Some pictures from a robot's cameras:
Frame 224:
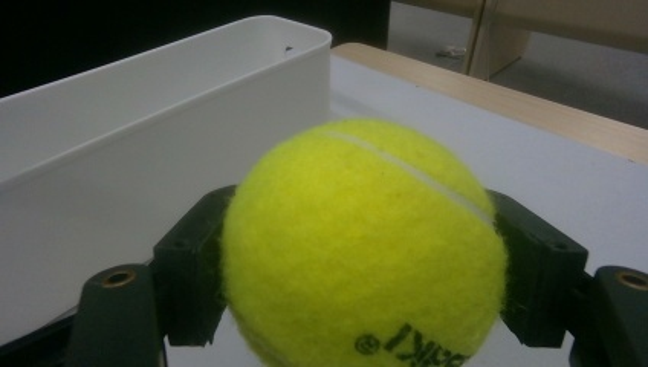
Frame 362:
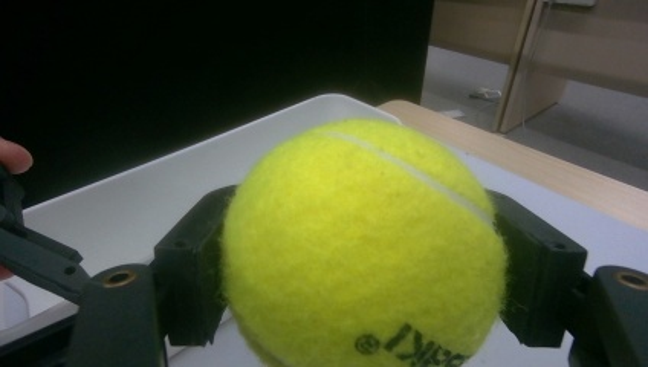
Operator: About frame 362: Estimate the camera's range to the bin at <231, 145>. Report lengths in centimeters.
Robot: 27.4 centimeters
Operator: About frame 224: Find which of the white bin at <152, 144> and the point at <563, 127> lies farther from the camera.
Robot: the point at <563, 127>
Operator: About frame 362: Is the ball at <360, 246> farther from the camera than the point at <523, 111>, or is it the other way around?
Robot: the point at <523, 111>
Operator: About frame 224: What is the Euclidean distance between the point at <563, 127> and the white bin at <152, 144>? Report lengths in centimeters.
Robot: 37.6 centimeters
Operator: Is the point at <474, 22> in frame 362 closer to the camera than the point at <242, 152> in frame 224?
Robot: no
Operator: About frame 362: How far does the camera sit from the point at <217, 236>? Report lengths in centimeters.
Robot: 7.3 centimeters
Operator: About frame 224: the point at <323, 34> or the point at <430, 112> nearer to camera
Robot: the point at <323, 34>
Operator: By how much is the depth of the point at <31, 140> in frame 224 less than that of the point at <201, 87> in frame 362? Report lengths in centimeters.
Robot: 90.6 centimeters
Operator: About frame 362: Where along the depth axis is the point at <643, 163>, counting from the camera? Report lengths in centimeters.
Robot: 142.6 centimeters
